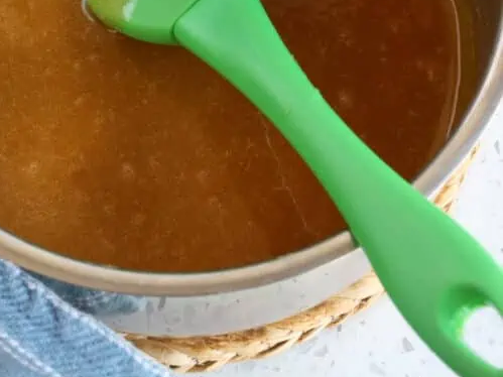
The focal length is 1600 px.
Question: Guess how far the woven trivet at (281, 330) is from the lens.
A. 0.69 m
B. 0.30 m
C. 0.45 m
Answer: C

Question: What is the distance between the camera and the surface at (431, 283)?
A. 0.38 m
B. 0.24 m
Answer: A

Question: Taking depth into account, what's the distance between the woven trivet at (281, 330) and the surface at (195, 133)?
A. 0.12 m
B. 0.06 m
C. 0.09 m
Answer: B

